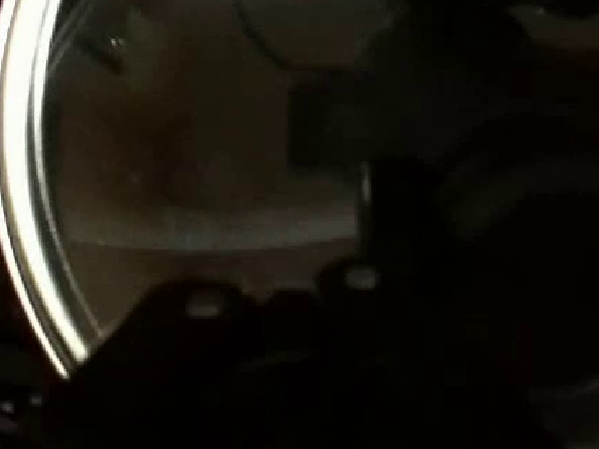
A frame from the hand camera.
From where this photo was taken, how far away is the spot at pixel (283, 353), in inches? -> I'd estimate 4.8 inches.
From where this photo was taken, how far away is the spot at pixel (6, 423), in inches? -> I'd estimate 15.7 inches.
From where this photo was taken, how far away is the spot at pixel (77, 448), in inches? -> I'd estimate 3.8 inches.
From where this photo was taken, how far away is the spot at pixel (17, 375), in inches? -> I'd estimate 15.0 inches.
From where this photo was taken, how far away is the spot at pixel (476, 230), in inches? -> I'd estimate 5.9 inches.
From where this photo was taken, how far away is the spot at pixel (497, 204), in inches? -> I'd estimate 5.8 inches.
